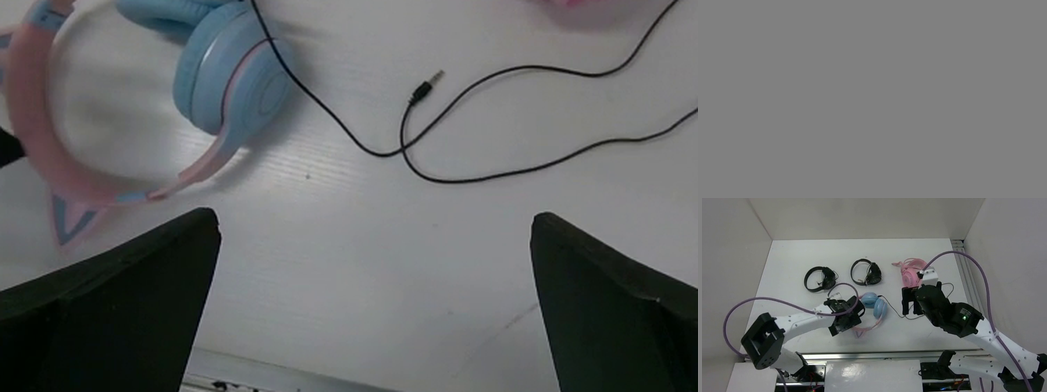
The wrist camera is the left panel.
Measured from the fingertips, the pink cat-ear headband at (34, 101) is 0.37m away.
